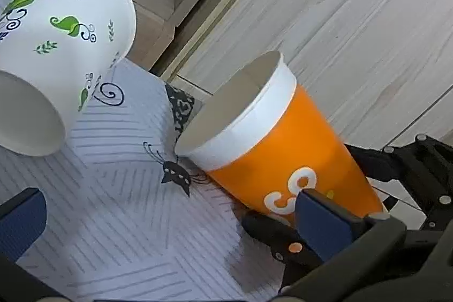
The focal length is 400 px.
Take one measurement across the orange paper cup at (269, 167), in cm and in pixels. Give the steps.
True span ~ 6.6 cm
Endpoints: (232, 194), (330, 126)
Span in the image = sqrt((330 - 232)**2 + (194 - 126)**2) = 119 px
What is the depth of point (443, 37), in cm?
47.8
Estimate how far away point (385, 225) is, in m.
0.09
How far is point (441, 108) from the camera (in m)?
0.56
